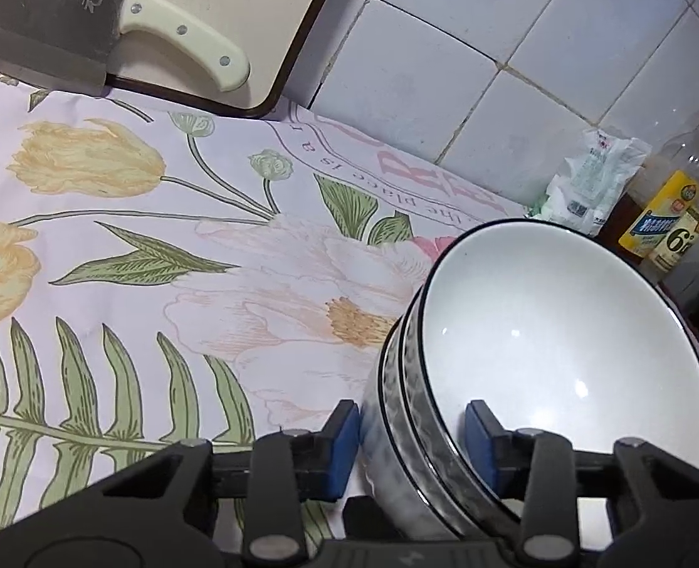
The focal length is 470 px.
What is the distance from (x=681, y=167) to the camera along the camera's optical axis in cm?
46.7

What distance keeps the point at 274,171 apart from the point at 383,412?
0.714 feet

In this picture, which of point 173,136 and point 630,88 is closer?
point 173,136

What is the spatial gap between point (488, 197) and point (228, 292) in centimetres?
35.2

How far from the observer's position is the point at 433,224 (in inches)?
14.42

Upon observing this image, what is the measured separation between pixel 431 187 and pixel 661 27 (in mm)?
332

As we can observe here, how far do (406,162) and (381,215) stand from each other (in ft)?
0.415

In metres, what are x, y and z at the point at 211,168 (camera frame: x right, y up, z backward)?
(-0.088, 0.073, -0.283)

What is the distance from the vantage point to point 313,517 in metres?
0.151

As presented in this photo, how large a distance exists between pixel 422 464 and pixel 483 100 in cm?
41.0

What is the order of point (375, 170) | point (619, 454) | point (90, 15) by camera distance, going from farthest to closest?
point (375, 170), point (90, 15), point (619, 454)

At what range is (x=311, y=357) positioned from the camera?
21.3 cm

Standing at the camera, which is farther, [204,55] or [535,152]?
[535,152]

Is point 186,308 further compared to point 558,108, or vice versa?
point 558,108

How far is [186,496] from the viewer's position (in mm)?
75

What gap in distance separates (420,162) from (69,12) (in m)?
0.352

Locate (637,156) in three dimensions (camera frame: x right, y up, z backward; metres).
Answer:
(0.339, 0.158, -0.469)

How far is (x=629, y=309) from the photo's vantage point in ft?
0.549

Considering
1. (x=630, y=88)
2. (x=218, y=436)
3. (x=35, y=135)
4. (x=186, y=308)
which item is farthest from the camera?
(x=630, y=88)

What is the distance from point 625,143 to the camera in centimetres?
45.3

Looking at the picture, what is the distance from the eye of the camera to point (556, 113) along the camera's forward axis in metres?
0.453

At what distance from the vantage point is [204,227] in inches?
9.58

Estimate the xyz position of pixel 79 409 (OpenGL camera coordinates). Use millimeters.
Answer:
(-99, -43, -145)
